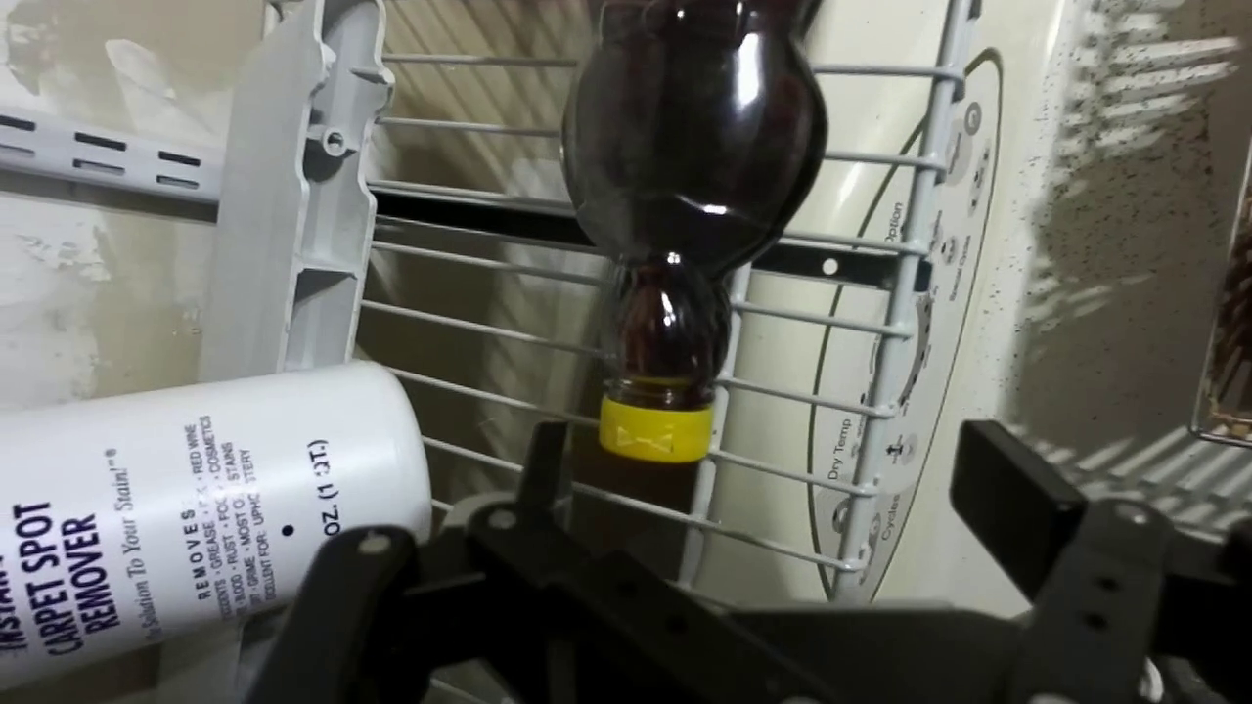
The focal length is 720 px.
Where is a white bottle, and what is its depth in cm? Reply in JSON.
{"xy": [180, 492], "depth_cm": 20.9}
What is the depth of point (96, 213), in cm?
30.8
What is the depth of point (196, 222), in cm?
34.6
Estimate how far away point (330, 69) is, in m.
0.265
